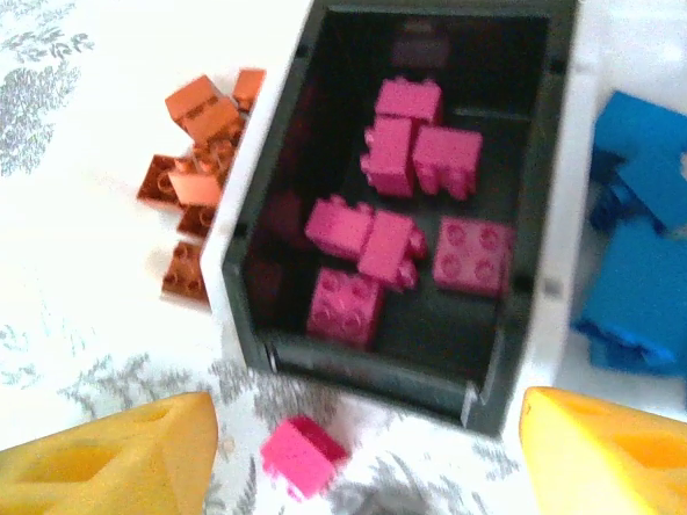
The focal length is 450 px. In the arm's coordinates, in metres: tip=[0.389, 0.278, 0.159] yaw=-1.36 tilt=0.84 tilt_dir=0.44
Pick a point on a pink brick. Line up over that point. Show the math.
Pink brick: at (446, 154)
Spot straight below the gripper: (431, 413)
Offset right in the image ≈ 0.017 m
Offset up in the image ≈ 0.120 m
Image right, in the arm's axes = (cos(yaw), sin(yaw)) = (cos(-1.36), sin(-1.36)) = (0.209, -0.978)
Image up, in the arm's axes = (-sin(yaw), cos(yaw)) = (0.978, 0.209)
Move = offset right × image right + offset up × image up = 0.017 × (0.209, -0.978) + 0.120 × (0.978, 0.209) = (0.121, 0.008) m
New position = tip + move = (0.389, 0.278) + (0.121, 0.008) = (0.510, 0.286) m
Length of the move = √(0.121² + 0.008²) = 0.121 m
Lined up already (within 0.02 m)? 0.121 ≥ 0.02, so no
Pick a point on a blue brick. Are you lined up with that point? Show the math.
Blue brick: at (644, 294)
Spot straight below the gripper: (431, 413)
Offset right in the image ≈ 0.081 m
Offset up in the image ≈ 0.037 m
Image right, in the arm's axes = (cos(yaw), sin(yaw)) = (cos(-1.36), sin(-1.36)) = (0.209, -0.978)
Image up, in the arm's axes = (-sin(yaw), cos(yaw)) = (0.978, 0.209)
Move = offset right × image right + offset up × image up = 0.081 × (0.209, -0.978) + 0.037 × (0.978, 0.209) = (0.053, -0.071) m
New position = tip + move = (0.389, 0.278) + (0.053, -0.071) = (0.442, 0.207) m
Length of the move = √(0.053² + (-0.071)²) = 0.089 m
Lined up (within 0.02 m)? 0.089 ≥ 0.02, so no
